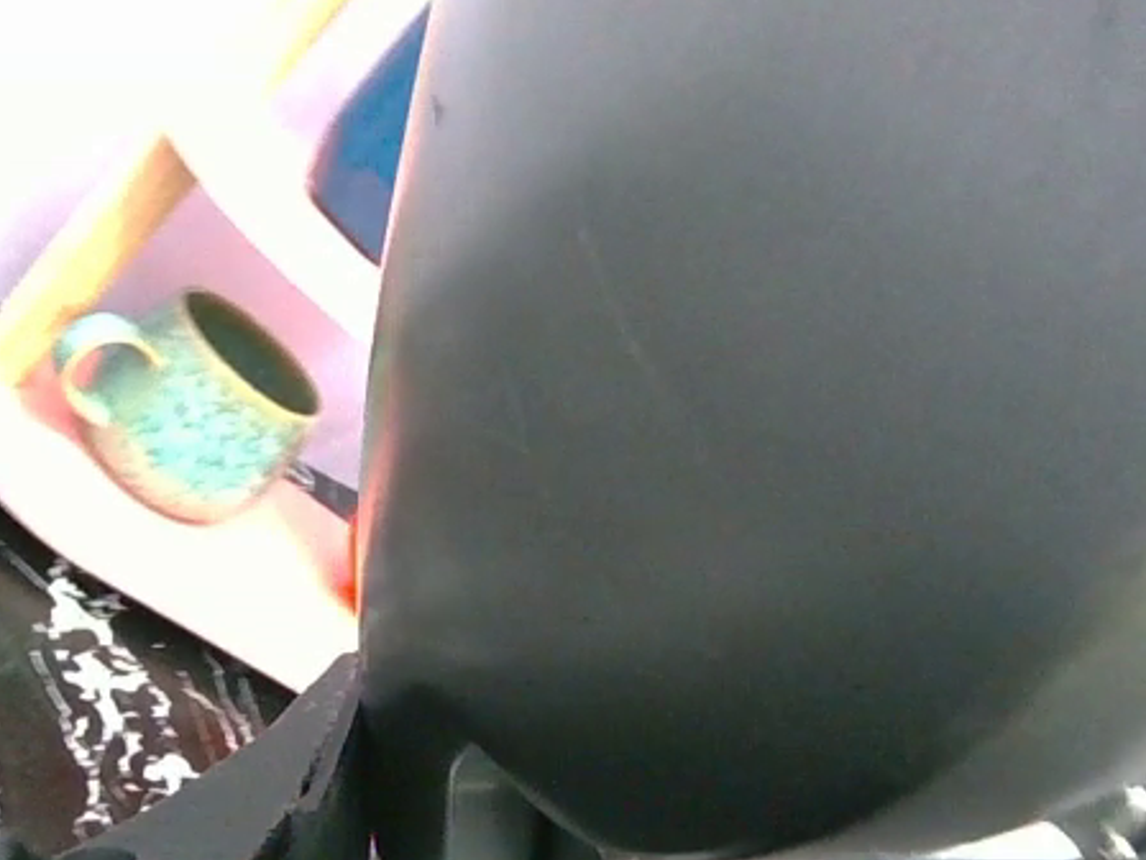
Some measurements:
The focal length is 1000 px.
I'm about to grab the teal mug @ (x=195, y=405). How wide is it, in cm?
About 11.3 centimetres.

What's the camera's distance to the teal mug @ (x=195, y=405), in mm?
About 459 millimetres.

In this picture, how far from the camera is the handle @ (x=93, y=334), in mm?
The camera is 430 millimetres from the handle @ (x=93, y=334).

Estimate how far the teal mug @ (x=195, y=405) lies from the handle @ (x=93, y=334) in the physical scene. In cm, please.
I get 5.4 centimetres.

